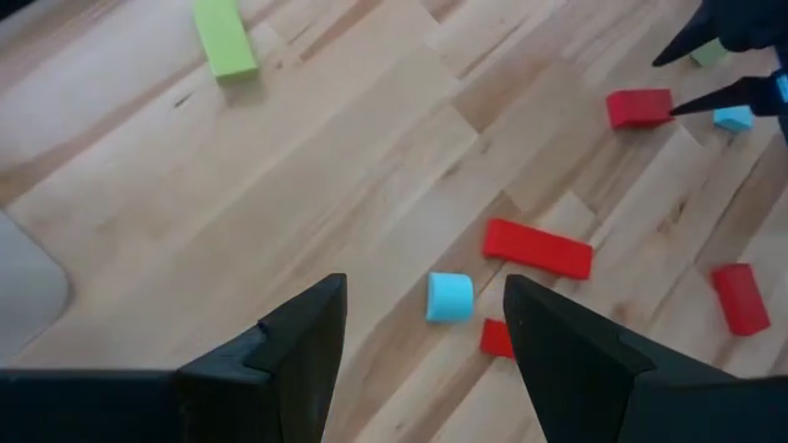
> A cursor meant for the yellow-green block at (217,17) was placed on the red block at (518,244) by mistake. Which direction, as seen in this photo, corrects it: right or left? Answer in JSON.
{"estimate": "left"}
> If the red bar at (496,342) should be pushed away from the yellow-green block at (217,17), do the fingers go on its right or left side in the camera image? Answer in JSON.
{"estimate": "left"}
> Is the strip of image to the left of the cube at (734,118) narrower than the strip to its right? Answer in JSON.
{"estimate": "no"}
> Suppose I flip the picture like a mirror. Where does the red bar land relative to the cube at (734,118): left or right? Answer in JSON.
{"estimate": "right"}
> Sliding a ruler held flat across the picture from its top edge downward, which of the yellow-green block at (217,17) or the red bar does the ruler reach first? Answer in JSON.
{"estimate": "the yellow-green block"}
